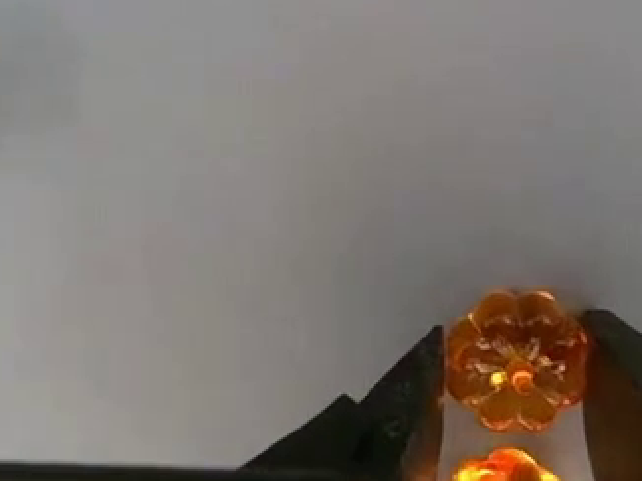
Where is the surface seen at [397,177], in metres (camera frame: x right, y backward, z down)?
(0.012, -0.100, -0.010)

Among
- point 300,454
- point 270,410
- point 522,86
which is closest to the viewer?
point 300,454

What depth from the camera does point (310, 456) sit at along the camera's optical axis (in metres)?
0.063

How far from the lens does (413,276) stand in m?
0.103

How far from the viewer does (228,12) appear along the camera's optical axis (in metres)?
0.101

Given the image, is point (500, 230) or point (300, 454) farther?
point (500, 230)

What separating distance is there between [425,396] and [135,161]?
6.3 cm

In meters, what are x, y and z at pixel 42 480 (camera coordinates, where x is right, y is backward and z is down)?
(-0.015, -0.039, 0.013)

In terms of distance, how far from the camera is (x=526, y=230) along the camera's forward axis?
9.7cm

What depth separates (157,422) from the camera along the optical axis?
0.120 metres

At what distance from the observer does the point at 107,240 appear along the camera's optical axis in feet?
0.377

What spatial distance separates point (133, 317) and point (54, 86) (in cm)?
4.0

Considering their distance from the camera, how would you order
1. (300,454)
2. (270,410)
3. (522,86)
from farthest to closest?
(270,410)
(522,86)
(300,454)

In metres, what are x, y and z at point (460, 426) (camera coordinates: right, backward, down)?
(0.023, -0.104, 0.031)

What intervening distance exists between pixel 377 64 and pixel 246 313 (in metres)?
0.046

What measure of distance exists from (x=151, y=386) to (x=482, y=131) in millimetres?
72

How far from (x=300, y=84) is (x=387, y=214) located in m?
0.024

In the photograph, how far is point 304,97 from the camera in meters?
0.101

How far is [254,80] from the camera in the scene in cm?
10.3

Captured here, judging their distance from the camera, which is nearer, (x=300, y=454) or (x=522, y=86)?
(x=300, y=454)

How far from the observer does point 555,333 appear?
3.65 inches

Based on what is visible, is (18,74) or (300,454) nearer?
(300,454)

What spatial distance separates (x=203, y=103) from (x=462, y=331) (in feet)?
0.178
